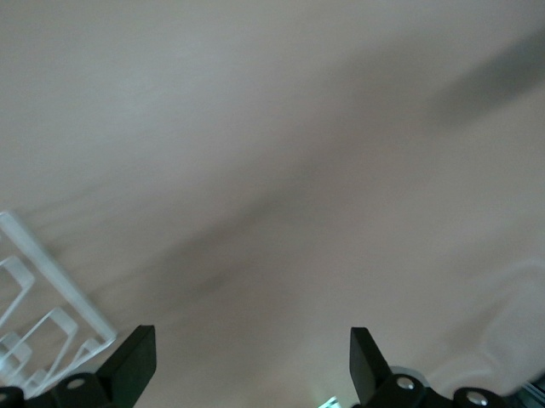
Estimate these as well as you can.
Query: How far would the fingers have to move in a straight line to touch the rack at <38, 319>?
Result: Looks like 43.1 centimeters.
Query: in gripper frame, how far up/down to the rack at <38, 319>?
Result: It's 11.5 centimeters down in the gripper's frame.
